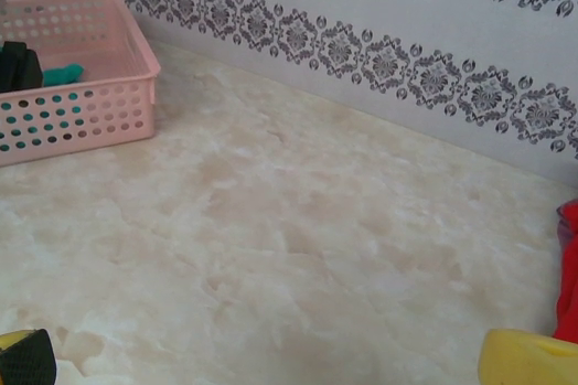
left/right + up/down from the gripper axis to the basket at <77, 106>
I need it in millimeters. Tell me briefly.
It's 183 mm to the left and 40 mm down.
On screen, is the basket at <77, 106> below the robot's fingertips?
No.
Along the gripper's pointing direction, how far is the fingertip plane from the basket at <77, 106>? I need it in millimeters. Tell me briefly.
Approx. 349 mm.
